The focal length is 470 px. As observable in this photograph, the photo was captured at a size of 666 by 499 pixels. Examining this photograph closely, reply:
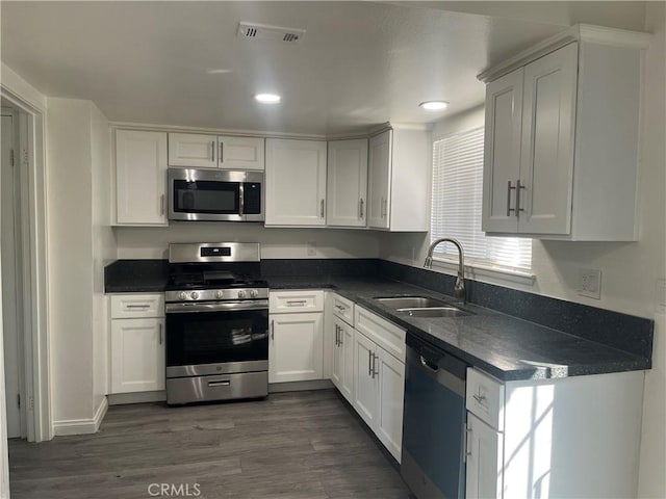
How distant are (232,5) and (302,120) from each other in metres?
1.79

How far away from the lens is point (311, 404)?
3.59m

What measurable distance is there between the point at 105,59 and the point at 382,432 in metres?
2.41

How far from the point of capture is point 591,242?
79.5 inches

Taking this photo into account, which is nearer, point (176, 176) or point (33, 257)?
point (33, 257)

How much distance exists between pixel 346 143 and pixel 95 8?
97.9 inches

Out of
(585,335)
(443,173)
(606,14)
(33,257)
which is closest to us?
(606,14)

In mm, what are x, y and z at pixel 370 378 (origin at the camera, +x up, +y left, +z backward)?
(-799, -234, -2896)

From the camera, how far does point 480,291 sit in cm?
283

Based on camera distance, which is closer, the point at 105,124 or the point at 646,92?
the point at 646,92

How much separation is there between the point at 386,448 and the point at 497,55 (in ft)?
7.03

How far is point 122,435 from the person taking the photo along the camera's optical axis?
121 inches

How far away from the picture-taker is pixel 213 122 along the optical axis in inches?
137

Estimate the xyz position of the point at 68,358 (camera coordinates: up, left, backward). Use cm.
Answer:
(-69, 169, -300)

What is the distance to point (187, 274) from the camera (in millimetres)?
3918

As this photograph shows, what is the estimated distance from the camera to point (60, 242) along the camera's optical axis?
2908 millimetres

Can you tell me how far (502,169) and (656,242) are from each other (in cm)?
67

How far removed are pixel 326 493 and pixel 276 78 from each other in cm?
215

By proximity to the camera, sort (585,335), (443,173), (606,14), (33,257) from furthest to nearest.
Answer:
(443,173) > (33,257) > (585,335) > (606,14)

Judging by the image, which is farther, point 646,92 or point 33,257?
point 33,257

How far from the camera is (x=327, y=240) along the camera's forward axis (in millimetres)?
4402

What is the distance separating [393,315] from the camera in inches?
98.5

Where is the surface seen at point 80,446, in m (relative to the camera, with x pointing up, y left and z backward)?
(-1.21, 1.55, -2.88)
